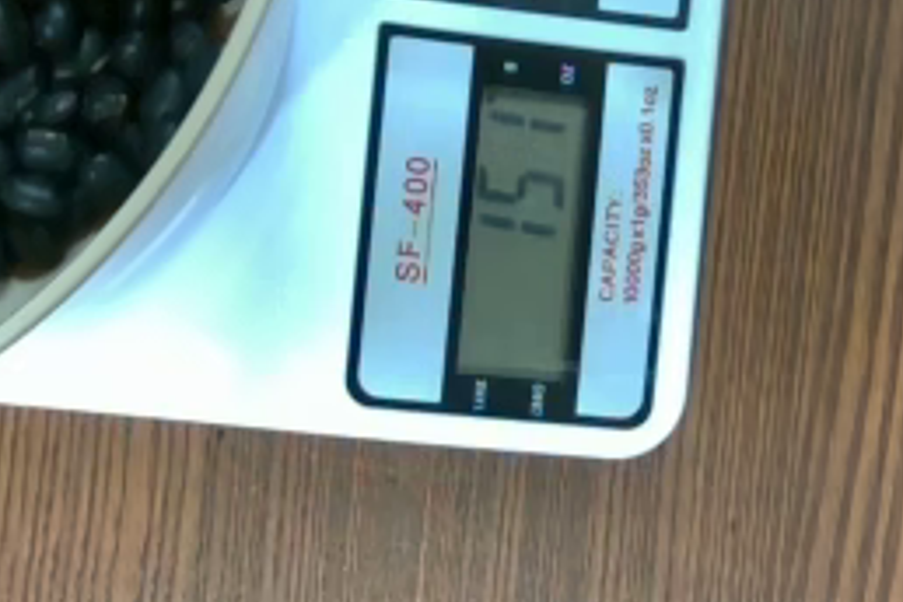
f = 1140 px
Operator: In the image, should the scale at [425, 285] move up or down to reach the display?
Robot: up
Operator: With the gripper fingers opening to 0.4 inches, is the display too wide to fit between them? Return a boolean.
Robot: true
